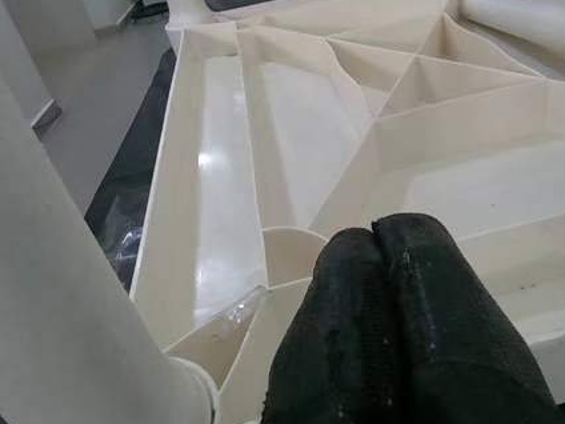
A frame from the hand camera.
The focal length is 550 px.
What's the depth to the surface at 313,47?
16.1 inches or so.
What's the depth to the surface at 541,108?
10.3 inches or so.
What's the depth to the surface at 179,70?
16.4 inches or so.
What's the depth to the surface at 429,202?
9.5 inches or so.
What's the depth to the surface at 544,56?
14.2 inches or so.
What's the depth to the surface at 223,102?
16.0 inches or so.
